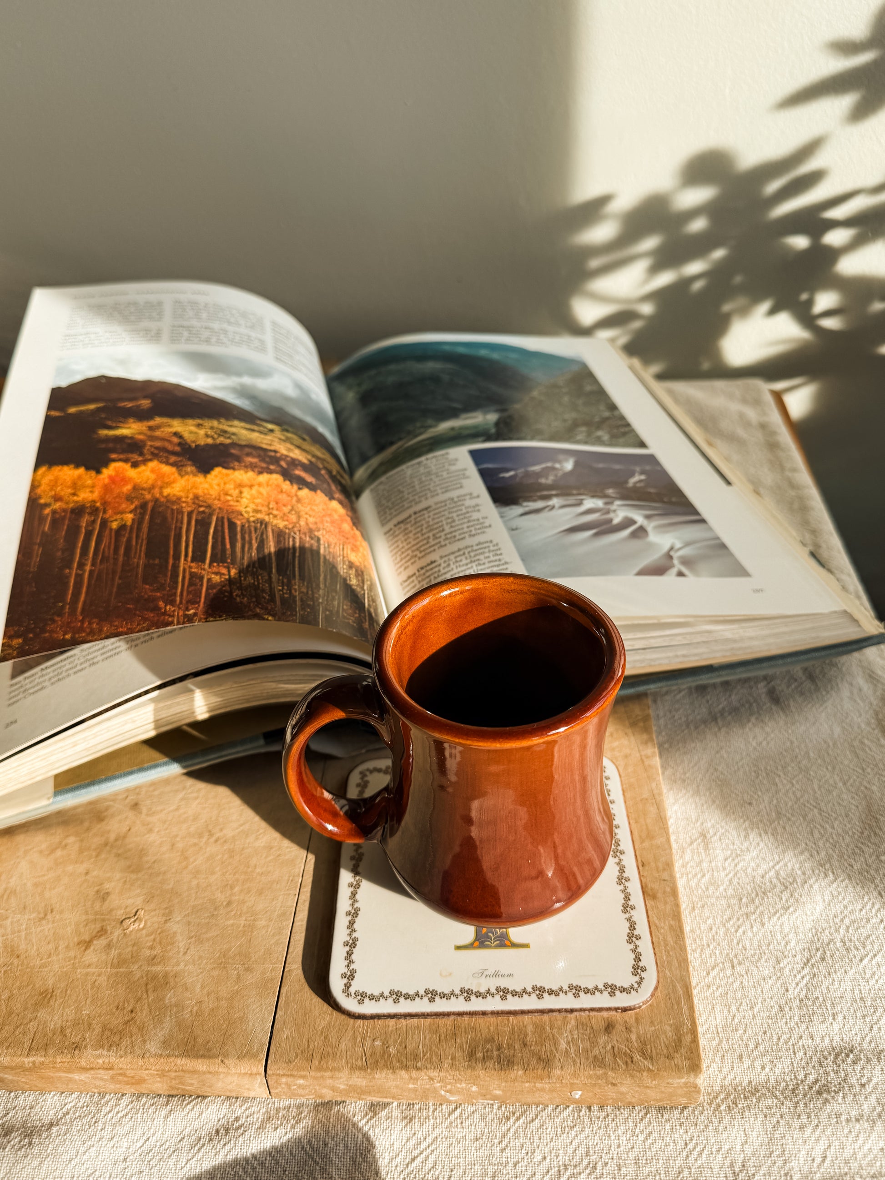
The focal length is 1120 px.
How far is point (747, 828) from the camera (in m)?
0.415
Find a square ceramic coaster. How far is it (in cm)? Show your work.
Position in the image: (487, 957)
Opposite edges: (334, 933), (650, 945)
Span in pixels = sqrt((650 - 334)^2 + (945 - 933)^2) = 316 px
Real span ≈ 10.1 cm
Depth = focal length * real span / span in pixels = 1120 * 10.1 / 316 = 35.8 cm
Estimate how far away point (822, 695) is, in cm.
46.3
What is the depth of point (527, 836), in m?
0.335
